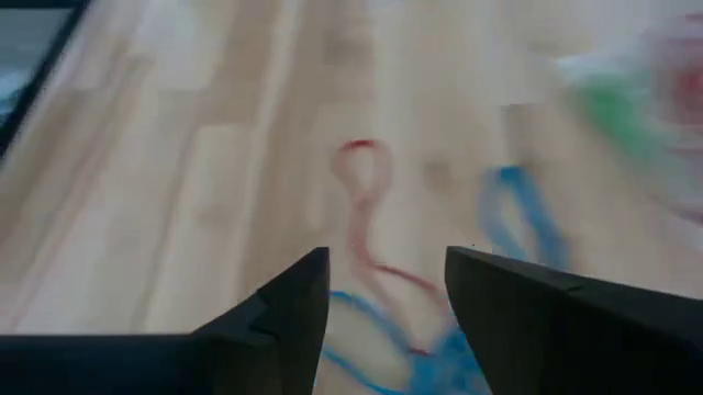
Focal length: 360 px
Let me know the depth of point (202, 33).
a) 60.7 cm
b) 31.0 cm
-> b
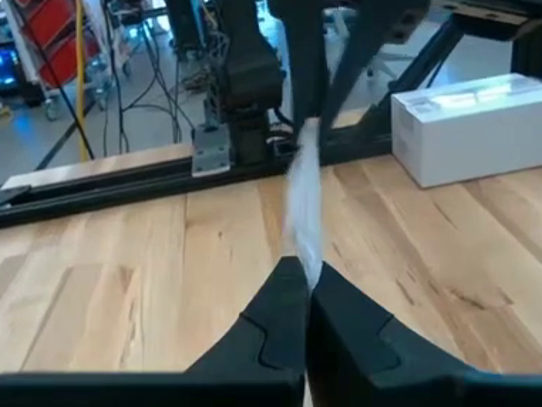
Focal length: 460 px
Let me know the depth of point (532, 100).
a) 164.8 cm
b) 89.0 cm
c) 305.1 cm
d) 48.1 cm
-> d
